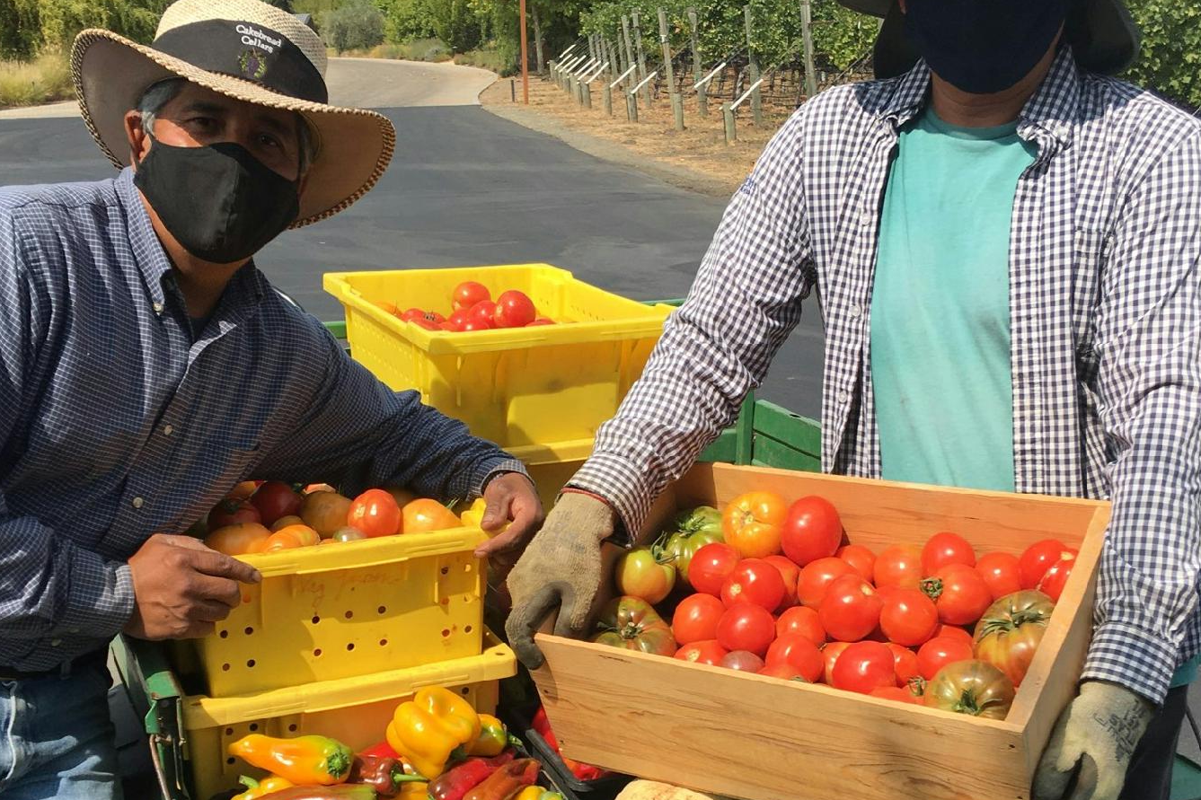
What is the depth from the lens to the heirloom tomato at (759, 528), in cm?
315.8
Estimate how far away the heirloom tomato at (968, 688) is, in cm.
246.1
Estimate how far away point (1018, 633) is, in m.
2.602
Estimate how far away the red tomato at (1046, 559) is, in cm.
275.8
